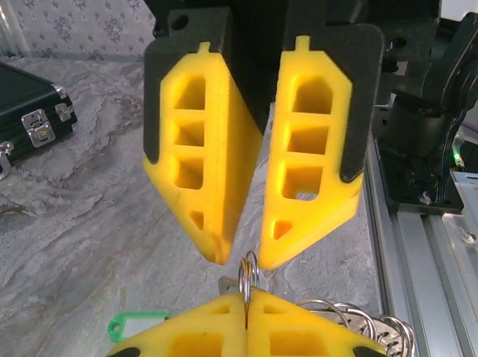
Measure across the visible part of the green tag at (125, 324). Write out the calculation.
Real span ≈ 3.6 cm
Opposite edges: (108, 332), (156, 311)
Span in pixels = √((156 − 108)² + (332 − 311)²) = 52 px
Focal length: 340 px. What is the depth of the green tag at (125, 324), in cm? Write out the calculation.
Depth = focal length × real span ÷ span in pixels = 340 × 3.6 ÷ 52 = 23.5 cm
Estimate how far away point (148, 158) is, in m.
0.108
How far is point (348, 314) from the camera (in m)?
0.246
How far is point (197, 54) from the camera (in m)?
0.101
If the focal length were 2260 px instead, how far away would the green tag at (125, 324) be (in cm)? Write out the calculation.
Depth = focal length × real span ÷ span in pixels = 2260 × 3.6 ÷ 52 = 156.5 cm
